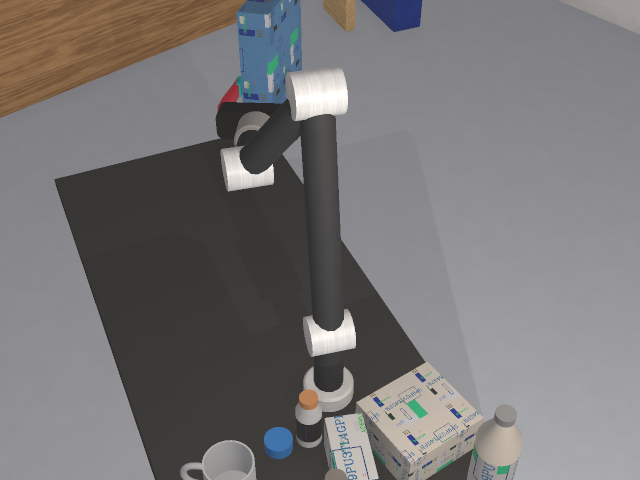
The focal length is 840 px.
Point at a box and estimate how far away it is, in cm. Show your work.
Pixel: (419, 424)
Edges: (394, 381), (447, 464)
Span in the image = sqrt((447 - 394)^2 + (464 - 381)^2) = 98 px
True span ≈ 15.3 cm
Distance from the camera = focal length * true span / span in the image = 840 * 15.3 / 98 = 131.1 cm
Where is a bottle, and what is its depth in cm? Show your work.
Pixel: (308, 419)
Edges: (295, 418), (321, 418)
Span in the image = 321 - 295 = 26 px
True span ≈ 4.1 cm
Distance from the camera = focal length * true span / span in the image = 840 * 4.1 / 26 = 132.5 cm
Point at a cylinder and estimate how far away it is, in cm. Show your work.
Pixel: (278, 443)
Edges: (278, 427), (278, 458)
Span in the image = 458 - 427 = 31 px
True span ≈ 5.0 cm
Distance from the camera = focal length * true span / span in the image = 840 * 5.0 / 31 = 135.5 cm
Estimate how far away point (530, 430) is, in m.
2.166
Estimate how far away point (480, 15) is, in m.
3.836
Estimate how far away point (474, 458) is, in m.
1.233
